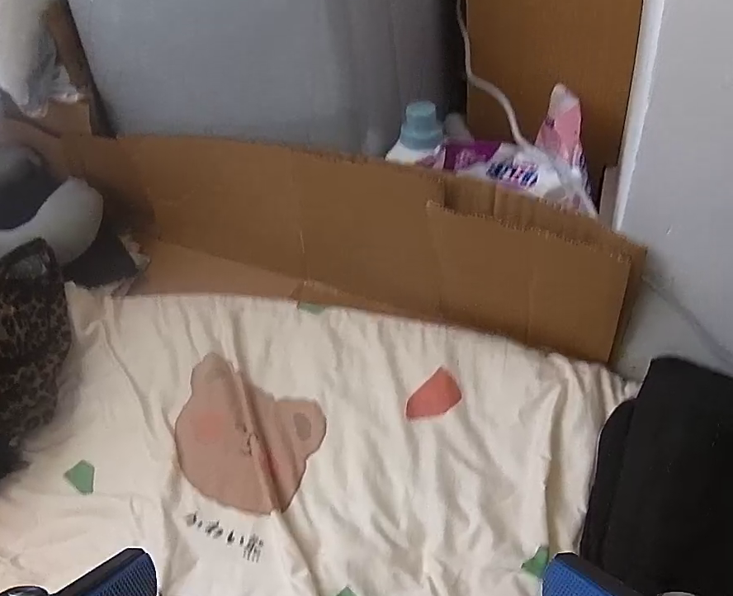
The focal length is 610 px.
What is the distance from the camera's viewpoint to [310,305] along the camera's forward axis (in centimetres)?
83.5

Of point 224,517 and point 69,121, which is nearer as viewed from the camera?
point 224,517

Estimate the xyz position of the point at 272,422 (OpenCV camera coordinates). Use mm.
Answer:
(-111, 145, 710)

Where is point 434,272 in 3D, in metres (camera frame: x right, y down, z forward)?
(0.084, -0.032, 0.758)

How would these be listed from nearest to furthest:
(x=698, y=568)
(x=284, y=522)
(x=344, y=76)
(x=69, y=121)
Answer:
(x=698, y=568)
(x=284, y=522)
(x=344, y=76)
(x=69, y=121)

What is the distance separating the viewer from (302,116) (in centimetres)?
75.9

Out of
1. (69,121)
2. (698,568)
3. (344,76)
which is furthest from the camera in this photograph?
(69,121)

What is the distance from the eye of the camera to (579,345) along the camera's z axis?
0.710 m

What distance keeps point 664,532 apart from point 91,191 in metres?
0.917

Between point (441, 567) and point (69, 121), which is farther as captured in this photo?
point (69, 121)

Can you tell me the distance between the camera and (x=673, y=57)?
17.58 inches

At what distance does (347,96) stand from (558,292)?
34.3cm

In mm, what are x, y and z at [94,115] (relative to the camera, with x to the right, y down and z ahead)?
(-411, -296, 856)

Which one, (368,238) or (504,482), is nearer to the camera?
(504,482)

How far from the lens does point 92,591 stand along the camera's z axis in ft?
0.292

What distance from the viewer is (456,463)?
64.4 centimetres

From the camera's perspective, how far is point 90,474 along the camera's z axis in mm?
681

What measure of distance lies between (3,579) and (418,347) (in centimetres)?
59.0

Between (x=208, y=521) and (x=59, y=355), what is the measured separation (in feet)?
1.068

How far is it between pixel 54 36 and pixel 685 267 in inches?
35.24

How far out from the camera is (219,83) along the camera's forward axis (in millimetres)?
766

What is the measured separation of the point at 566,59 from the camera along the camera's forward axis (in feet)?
2.636

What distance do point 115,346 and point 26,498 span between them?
24.5 cm
